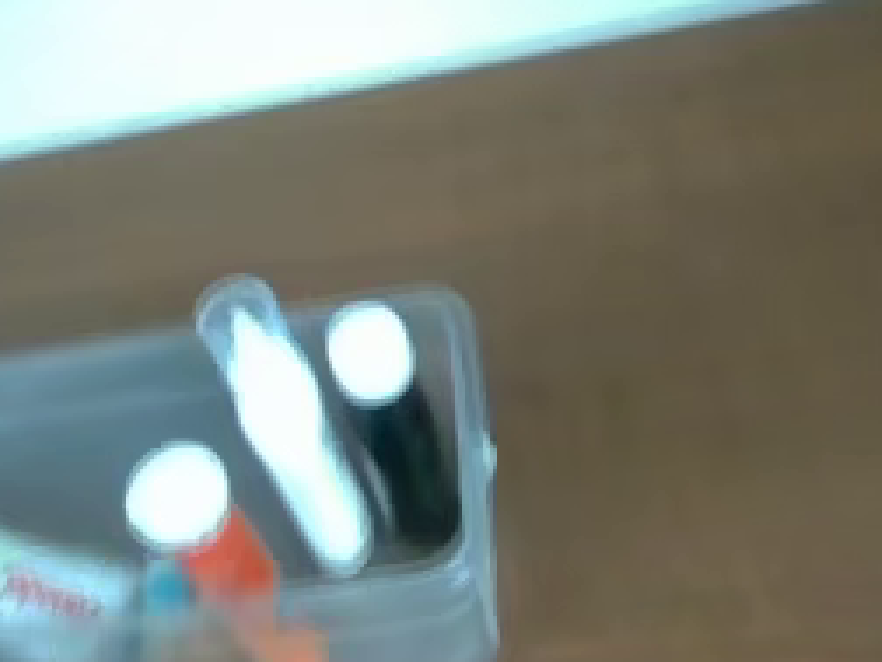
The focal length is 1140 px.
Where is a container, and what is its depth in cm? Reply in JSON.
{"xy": [40, 422], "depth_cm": 52.0}
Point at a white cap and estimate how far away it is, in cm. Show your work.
Position in the image: (180, 485)
Endpoints: (178, 443), (178, 551)
Apparent span = 551 − 443 = 108 px
True span ≈ 3.7 cm
Distance from the camera = focal length × true span ÷ apparent span = 1140 × 3.7 ÷ 108 = 39.1 cm
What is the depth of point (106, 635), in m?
0.405
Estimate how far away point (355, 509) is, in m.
0.468
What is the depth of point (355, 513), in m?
0.469
